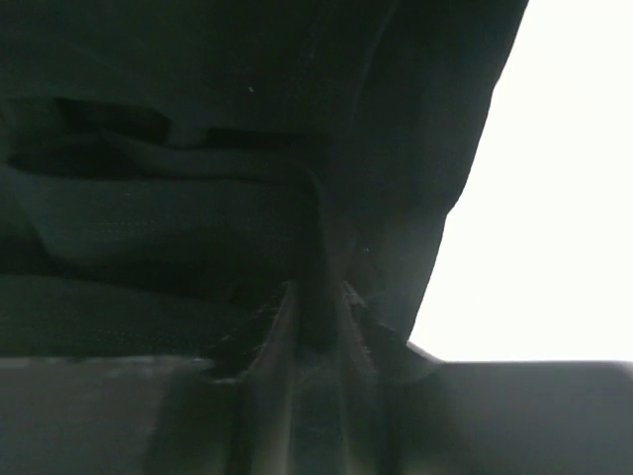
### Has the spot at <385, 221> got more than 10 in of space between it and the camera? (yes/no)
No.

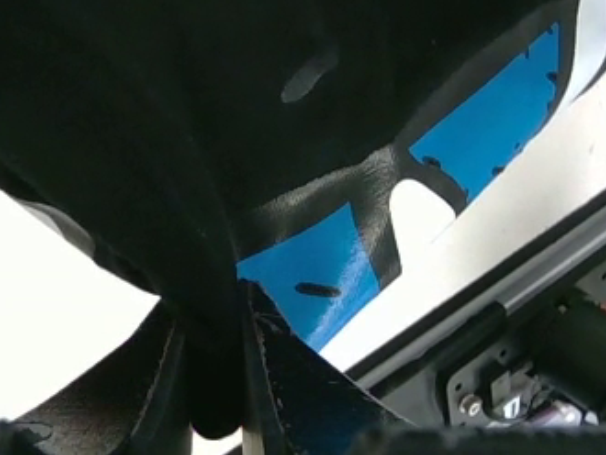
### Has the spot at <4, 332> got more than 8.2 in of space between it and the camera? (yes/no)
Yes.

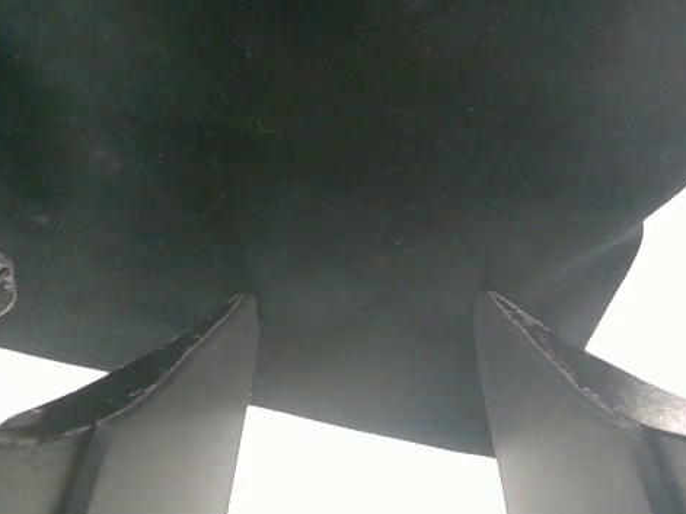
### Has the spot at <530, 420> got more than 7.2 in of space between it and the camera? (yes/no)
No.

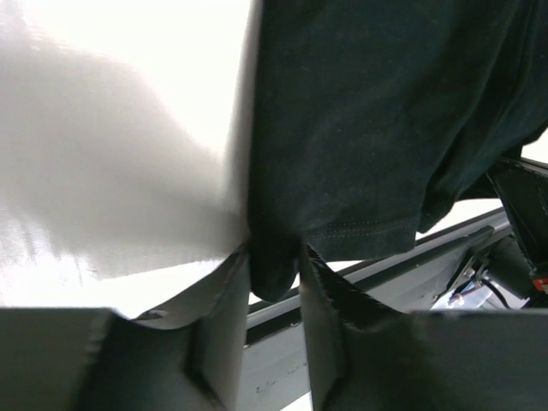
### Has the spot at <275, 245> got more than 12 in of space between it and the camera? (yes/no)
No.

